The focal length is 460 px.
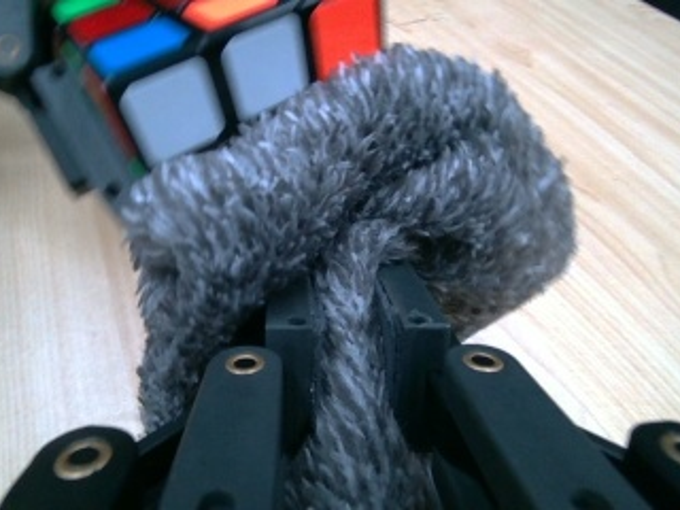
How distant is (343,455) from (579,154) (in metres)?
0.297

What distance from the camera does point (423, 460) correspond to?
7.8 cm

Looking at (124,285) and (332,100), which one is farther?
(124,285)

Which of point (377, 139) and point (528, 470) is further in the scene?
point (377, 139)

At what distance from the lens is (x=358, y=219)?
0.089 metres

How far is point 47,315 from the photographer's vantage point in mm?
199

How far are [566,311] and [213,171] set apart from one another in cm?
20.9

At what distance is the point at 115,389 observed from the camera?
18.2cm

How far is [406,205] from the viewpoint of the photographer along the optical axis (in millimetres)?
88

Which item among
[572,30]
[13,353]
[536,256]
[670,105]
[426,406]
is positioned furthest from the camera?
[572,30]

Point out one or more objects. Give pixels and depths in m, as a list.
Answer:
- bunched cloth [360, 192]: 0.085 m

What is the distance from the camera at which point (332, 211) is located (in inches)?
3.25

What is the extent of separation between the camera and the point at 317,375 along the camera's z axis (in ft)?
0.259

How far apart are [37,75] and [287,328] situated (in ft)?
0.239

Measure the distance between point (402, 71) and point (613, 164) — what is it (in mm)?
275

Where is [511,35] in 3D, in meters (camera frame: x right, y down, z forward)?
(0.143, -0.186, 0.402)

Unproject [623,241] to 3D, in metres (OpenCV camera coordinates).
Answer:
(0.154, -0.008, 0.266)

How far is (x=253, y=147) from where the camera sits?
0.249 ft
